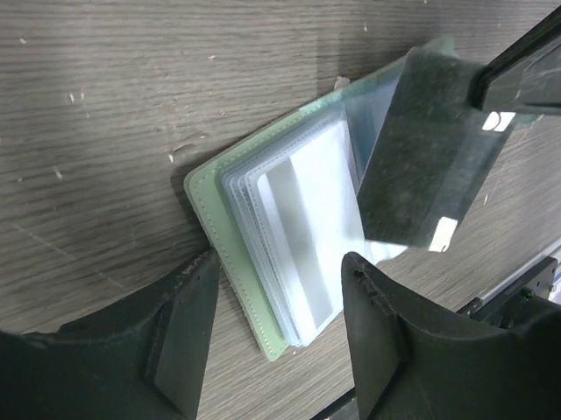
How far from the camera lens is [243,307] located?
164 mm

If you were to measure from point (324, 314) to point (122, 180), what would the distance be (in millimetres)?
109

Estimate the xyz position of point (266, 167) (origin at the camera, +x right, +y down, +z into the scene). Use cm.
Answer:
(-0.5, -1.6, 14.1)

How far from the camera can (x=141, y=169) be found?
12.5cm

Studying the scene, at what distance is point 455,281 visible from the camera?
11.68 inches

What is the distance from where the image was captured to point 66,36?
10.3 centimetres

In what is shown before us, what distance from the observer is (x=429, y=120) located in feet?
0.49

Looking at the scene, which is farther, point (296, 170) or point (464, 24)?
point (464, 24)

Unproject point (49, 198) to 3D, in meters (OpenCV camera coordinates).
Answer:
(-0.068, -0.003, 0.111)

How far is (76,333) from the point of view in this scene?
0.218 ft

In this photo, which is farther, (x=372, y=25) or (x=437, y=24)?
(x=437, y=24)

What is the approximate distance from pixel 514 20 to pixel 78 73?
261mm

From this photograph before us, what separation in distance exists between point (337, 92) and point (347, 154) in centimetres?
2.7

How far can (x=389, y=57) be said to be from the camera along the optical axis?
0.593 feet

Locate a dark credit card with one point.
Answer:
(425, 166)

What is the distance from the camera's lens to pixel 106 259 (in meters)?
0.13

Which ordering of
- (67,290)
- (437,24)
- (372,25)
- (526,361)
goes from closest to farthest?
(526,361) → (67,290) → (372,25) → (437,24)

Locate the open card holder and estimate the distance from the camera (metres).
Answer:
(206, 197), 0.138 metres

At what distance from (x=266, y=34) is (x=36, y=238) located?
0.336 feet
